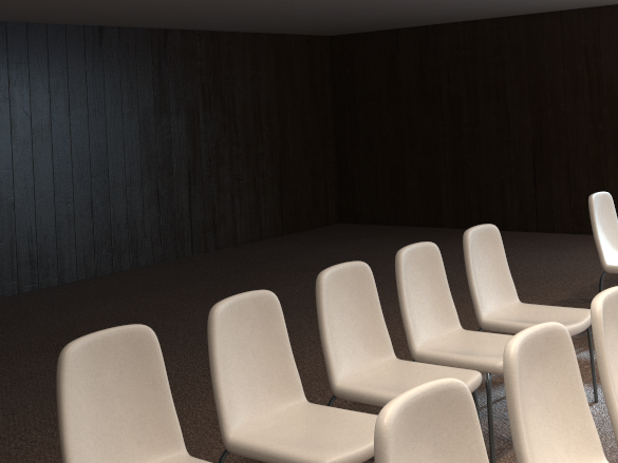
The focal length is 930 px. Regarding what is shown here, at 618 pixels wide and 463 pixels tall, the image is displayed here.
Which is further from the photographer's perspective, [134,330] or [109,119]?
[109,119]

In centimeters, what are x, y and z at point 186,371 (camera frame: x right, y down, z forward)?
(-73, 83, 576)

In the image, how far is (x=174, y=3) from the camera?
7498 mm

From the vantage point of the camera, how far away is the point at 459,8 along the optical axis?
9.14 meters

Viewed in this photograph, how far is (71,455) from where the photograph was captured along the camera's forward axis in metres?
2.79

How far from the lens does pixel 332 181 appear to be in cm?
1207

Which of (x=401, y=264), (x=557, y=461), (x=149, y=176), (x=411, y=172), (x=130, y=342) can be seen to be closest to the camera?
(x=557, y=461)

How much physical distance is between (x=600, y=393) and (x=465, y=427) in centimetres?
287

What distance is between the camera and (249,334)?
3.42 m

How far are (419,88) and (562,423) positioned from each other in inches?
344

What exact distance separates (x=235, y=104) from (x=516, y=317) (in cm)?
648

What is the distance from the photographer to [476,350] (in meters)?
4.15

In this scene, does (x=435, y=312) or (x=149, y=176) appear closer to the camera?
(x=435, y=312)

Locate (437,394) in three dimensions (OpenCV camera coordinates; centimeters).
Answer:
(30, 37, 223)

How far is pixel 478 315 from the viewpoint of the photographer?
4594mm

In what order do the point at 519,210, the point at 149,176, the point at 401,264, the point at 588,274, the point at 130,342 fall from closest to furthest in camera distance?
1. the point at 130,342
2. the point at 401,264
3. the point at 588,274
4. the point at 149,176
5. the point at 519,210

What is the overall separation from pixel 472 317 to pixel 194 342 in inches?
76.4

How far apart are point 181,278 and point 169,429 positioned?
5846 millimetres

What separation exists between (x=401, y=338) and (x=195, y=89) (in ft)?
15.9

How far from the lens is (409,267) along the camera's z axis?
425cm

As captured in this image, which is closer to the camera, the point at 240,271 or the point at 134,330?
the point at 134,330

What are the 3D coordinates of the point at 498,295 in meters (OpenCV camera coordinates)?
(0.97, 0.32, 4.83)

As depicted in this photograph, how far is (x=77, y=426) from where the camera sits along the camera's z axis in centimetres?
284
